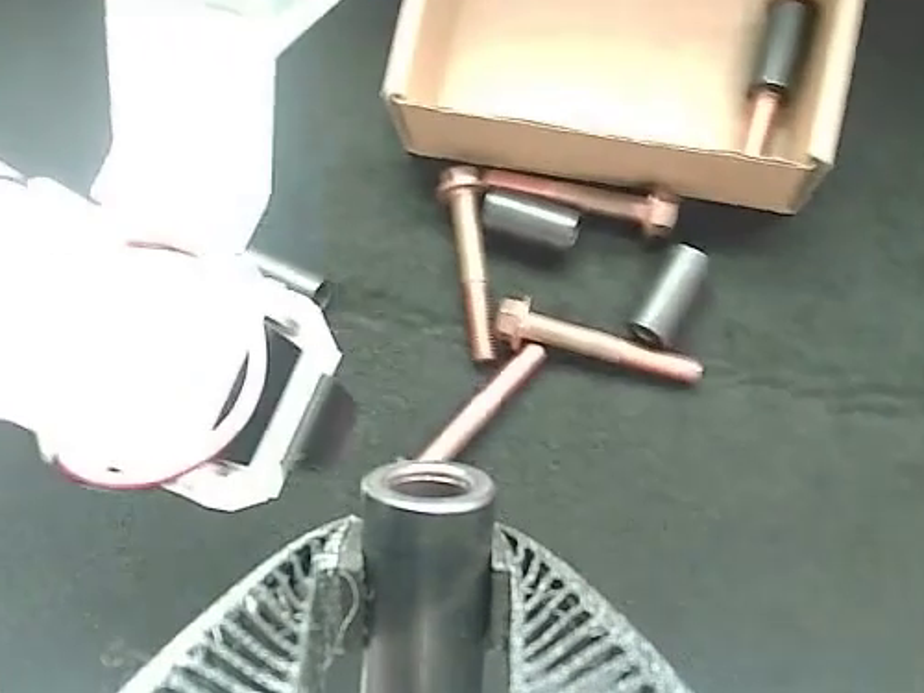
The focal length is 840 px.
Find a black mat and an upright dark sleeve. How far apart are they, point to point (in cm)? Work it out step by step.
Black mat: pixel (812, 544), depth ≈ 28.7 cm
Upright dark sleeve: pixel (425, 625), depth ≈ 11.7 cm
Gap in the image plane ≈ 13.0 cm
Depth gap = 28.7 - 11.7 = 17.0 cm
Straight-line distance = √(gap in the image plane² + depth gap²) = √(13.0² + 17.0²) = 21.4 cm
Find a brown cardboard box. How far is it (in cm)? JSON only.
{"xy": [590, 143], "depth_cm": 29.0}
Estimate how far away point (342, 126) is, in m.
0.344
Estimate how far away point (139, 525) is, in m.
0.343
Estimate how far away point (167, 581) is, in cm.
33.4
